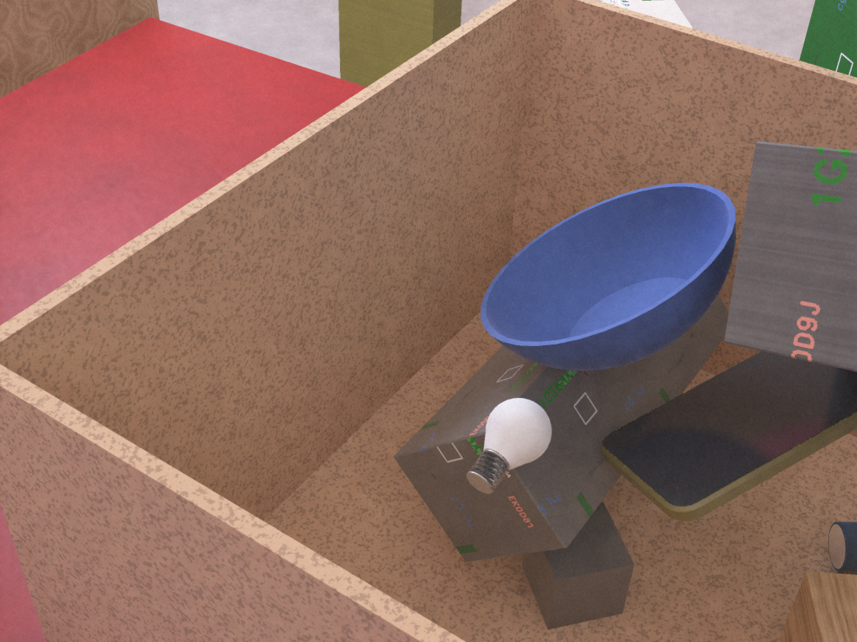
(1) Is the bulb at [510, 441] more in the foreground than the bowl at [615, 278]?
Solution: Yes.
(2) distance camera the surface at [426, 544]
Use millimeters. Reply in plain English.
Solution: It's roughly 608mm from the lens.
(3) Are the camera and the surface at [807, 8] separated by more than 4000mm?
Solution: No.
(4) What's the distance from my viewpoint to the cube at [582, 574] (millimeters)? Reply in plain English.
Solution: 546mm or so.
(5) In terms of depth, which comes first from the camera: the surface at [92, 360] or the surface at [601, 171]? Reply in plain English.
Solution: Going with the surface at [92, 360].
